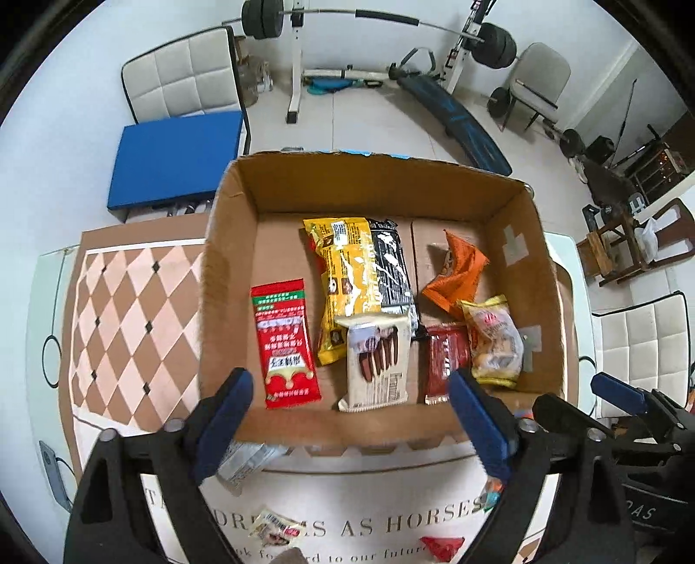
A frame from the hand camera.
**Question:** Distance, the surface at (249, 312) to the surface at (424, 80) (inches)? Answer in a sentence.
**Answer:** My estimate is 70.0 inches.

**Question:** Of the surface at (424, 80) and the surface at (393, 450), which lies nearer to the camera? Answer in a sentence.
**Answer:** The surface at (393, 450) is nearer the lens.

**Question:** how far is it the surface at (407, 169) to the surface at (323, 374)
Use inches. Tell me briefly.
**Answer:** Roughly 9.2 inches.

